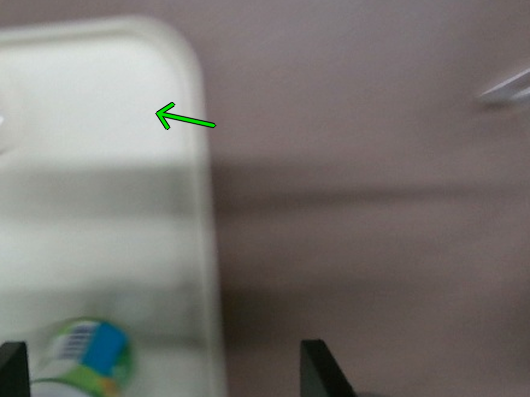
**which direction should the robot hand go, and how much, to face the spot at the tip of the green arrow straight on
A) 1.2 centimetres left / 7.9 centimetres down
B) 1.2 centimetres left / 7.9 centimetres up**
B

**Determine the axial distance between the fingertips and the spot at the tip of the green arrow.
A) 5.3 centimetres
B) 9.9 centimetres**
B

